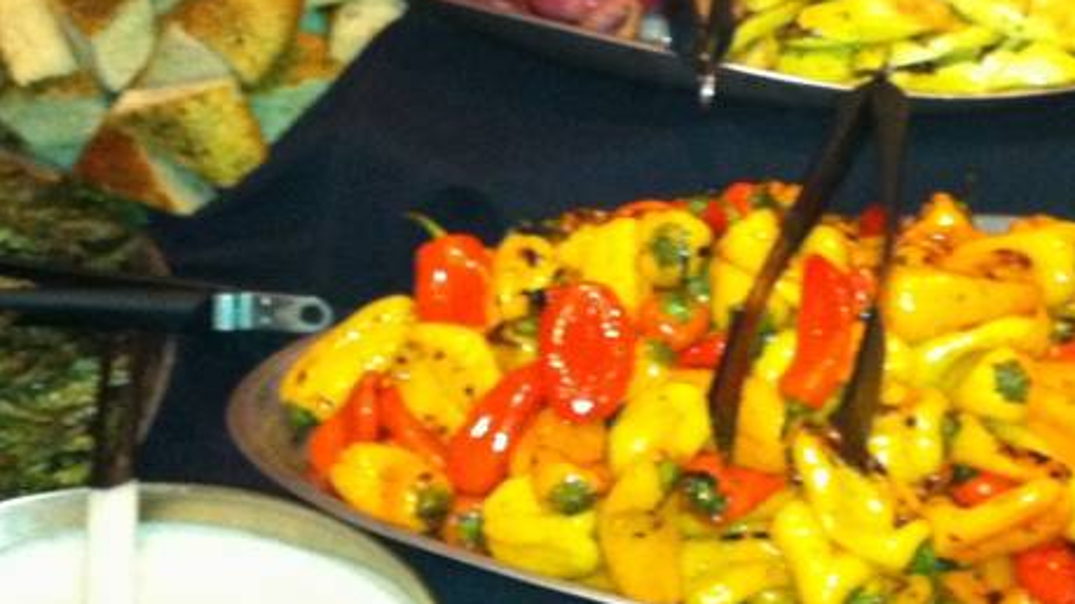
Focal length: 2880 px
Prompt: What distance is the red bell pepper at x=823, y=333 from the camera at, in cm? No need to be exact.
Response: 133

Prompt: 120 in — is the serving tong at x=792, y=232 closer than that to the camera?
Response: Yes

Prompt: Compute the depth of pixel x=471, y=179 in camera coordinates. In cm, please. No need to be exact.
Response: 159

